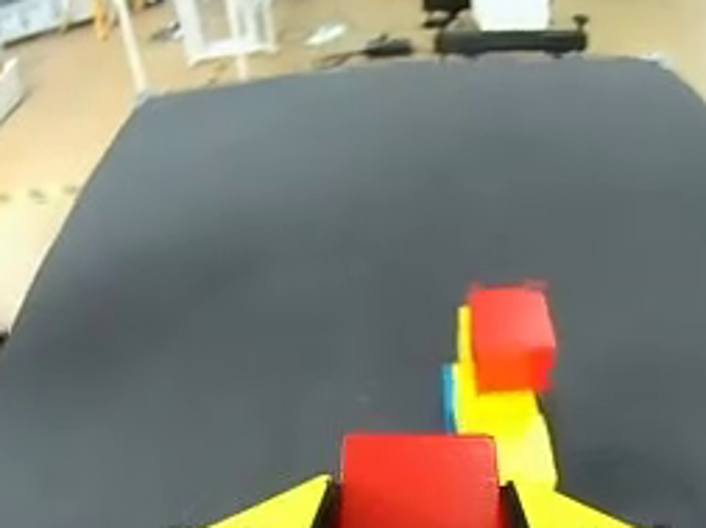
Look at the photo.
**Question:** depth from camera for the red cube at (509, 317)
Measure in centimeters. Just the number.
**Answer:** 22.8

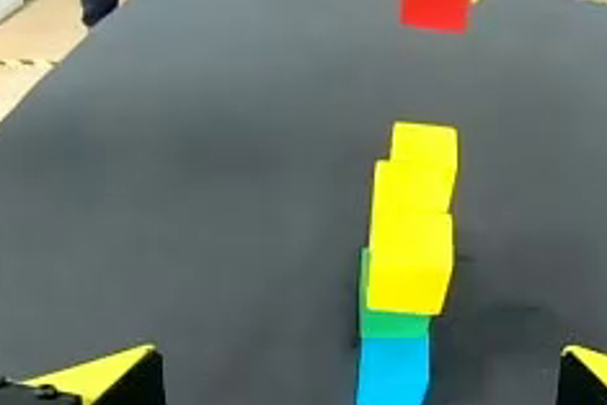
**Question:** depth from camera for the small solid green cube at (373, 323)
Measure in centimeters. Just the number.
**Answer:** 23.4

